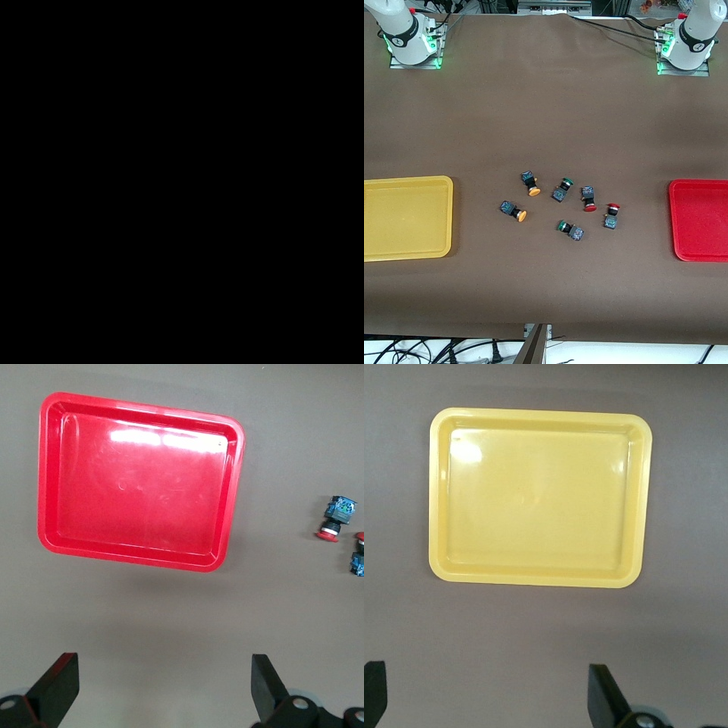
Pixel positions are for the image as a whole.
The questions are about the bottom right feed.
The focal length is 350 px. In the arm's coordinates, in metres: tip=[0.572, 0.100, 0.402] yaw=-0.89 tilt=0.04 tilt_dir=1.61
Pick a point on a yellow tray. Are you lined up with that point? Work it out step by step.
Yellow tray: pixel (538, 496)
Spot straight below the gripper: (511, 558)
Gap right in the image ≈ 0.046 m
Gap up in the image ≈ 0.101 m
Image right, in the arm's axes = (cos(yaw), sin(yaw)) = (cos(-0.89), sin(-0.89)) = (0.629, -0.777)
Image up, in the arm's axes = (-sin(yaw), cos(yaw)) = (0.777, 0.629)
Move = gap right × image right + gap up × image up = 0.046 × (0.629, -0.777) + 0.101 × (0.777, 0.629) = (0.107, 0.028) m
New position = tip + move = (0.572, 0.100) + (0.107, 0.028) = (0.679, 0.128) m
Distance to move = √(0.107² + 0.028²) = 0.111 m
Lined up (within 0.02 m)? 0.111 ≥ 0.02, so no
